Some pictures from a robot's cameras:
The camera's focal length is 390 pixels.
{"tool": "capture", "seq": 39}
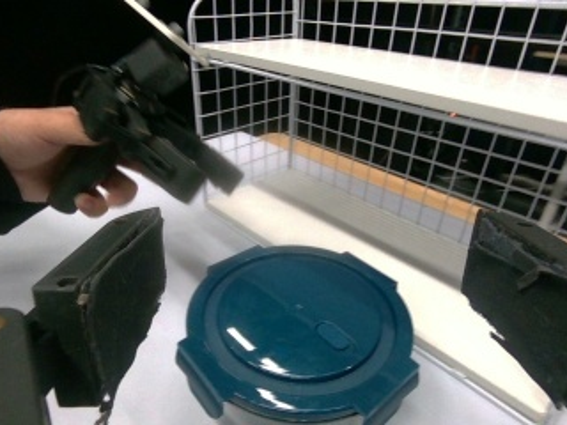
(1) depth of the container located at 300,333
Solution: around 23.8 cm
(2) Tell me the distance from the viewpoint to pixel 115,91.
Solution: around 25.7 cm
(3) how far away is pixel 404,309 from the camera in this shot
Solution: around 26.1 cm
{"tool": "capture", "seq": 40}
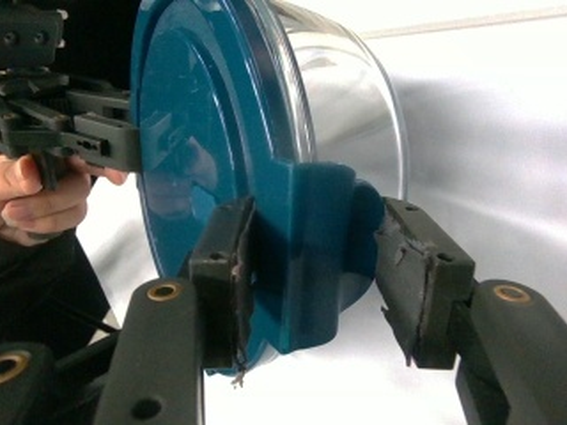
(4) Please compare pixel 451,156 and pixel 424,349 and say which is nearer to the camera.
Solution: pixel 424,349
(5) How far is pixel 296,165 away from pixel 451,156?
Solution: around 12.3 cm
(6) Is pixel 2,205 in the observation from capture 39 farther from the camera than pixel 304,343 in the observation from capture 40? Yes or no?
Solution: yes
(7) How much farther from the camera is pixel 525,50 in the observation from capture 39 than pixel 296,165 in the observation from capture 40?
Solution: 26.1 cm
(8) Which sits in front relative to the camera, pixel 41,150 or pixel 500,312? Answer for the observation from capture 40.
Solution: pixel 500,312
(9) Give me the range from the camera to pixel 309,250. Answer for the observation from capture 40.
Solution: around 8.6 cm
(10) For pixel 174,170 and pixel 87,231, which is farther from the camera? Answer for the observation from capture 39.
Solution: pixel 87,231
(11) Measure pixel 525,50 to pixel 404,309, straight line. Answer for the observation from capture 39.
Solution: around 25.8 cm
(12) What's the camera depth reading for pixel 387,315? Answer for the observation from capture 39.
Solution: around 25.7 cm
